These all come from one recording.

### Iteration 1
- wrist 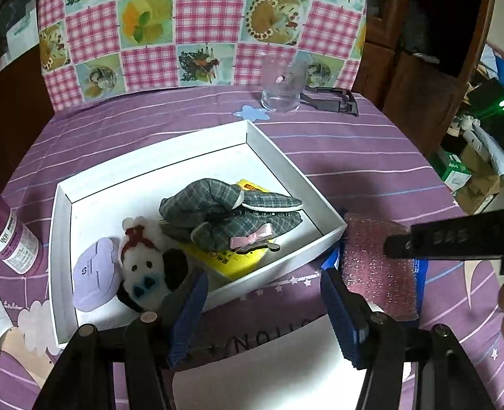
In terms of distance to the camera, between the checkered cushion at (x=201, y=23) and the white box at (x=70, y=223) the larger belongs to the checkered cushion.
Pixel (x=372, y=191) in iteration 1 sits 27.2 cm from the camera.

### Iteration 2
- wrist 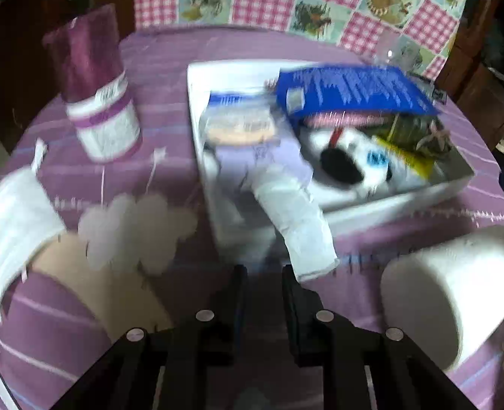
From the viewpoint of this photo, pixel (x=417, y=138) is 15.5 cm away.
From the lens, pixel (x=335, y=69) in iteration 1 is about 44.7 cm away.

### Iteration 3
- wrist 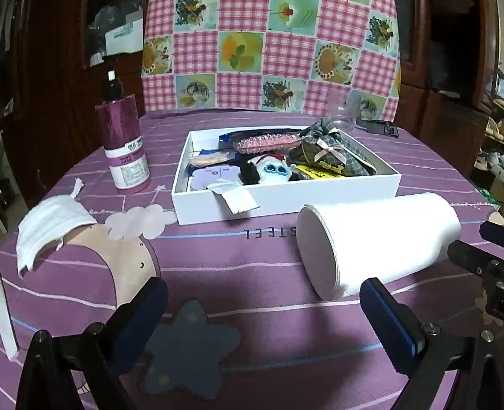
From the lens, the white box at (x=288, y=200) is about 23.4 cm away.
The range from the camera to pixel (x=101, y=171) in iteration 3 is 35.8 cm.
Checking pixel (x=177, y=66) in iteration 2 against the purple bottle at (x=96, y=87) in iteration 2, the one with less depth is the purple bottle at (x=96, y=87) in iteration 2.
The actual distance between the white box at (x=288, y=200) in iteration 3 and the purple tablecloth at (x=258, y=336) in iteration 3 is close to 13.7 cm.
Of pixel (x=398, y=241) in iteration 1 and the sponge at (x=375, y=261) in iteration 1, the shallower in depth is pixel (x=398, y=241) in iteration 1.
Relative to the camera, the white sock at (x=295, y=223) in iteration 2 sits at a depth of 10.6 cm.
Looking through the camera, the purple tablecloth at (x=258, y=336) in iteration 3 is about 13.9 cm away.
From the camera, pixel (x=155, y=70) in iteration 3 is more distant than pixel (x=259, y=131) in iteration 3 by 24.0 cm.
